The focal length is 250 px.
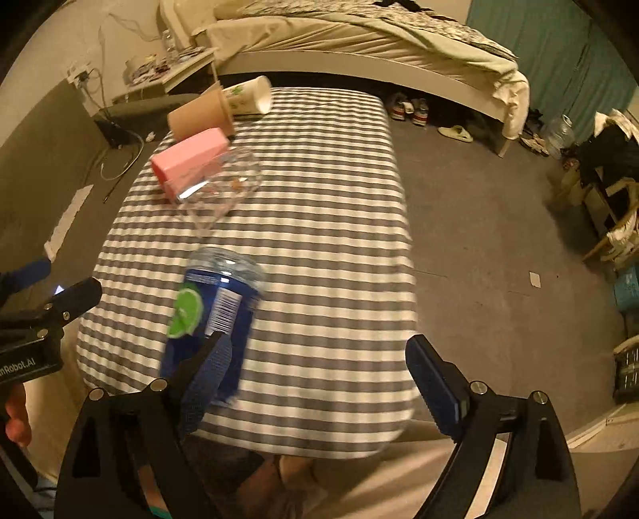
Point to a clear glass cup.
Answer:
(216, 192)

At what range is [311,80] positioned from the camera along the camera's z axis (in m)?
1.22

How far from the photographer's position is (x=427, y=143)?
1141mm

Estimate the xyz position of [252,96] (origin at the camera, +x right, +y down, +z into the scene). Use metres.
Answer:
(-0.106, -0.270, 0.309)

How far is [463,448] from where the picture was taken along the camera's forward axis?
0.04m

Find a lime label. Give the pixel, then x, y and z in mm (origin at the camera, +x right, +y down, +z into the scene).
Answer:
(216, 311), at (-71, 30, 157)

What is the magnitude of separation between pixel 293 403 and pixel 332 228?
0.584ft

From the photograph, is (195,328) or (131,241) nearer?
(195,328)

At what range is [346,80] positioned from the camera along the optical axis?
3.927 ft

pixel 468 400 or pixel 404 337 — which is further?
pixel 404 337

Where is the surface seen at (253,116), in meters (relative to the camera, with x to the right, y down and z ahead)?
(-0.115, -0.264, 0.359)

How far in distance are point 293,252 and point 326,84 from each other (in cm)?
151.3

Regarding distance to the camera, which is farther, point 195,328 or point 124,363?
point 124,363

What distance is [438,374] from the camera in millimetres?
76

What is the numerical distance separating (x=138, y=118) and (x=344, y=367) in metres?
1.01

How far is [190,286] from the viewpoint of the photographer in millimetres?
162

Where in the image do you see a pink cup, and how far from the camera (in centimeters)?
[188,160], 24.3 centimeters

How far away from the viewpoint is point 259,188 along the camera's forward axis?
284mm

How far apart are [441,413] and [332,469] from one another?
36.9 centimetres

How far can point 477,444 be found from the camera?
0.142ft

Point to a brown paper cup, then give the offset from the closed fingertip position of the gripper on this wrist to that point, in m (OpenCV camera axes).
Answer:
[200, 116], offset (-0.165, -0.246, 0.134)

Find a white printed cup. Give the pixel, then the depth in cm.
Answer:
(248, 96), 30.9 cm
